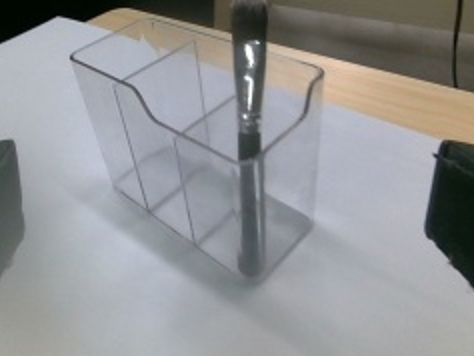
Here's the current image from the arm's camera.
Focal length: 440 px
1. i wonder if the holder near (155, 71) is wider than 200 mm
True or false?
False
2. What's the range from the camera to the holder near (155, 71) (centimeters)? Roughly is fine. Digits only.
23
